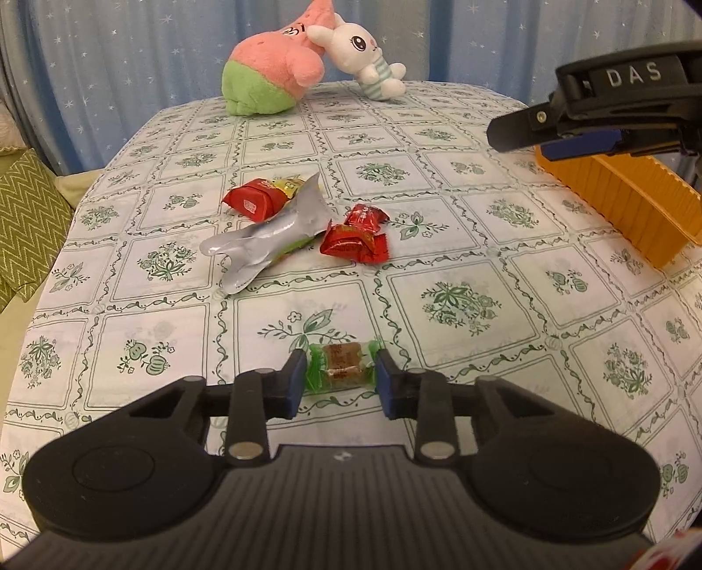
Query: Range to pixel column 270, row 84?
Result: About 38.8 cm.
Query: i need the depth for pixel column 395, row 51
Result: About 61.7 cm.
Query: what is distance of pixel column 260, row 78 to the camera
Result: About 38.1 cm.
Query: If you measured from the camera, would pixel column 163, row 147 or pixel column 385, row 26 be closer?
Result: Pixel column 163, row 147.
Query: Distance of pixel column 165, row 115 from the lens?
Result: About 52.1 cm.
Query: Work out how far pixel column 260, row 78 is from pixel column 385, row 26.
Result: About 42.1 cm.
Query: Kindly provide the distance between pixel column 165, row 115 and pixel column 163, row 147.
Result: About 21.9 cm.
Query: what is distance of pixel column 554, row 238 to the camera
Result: About 24.1 cm.
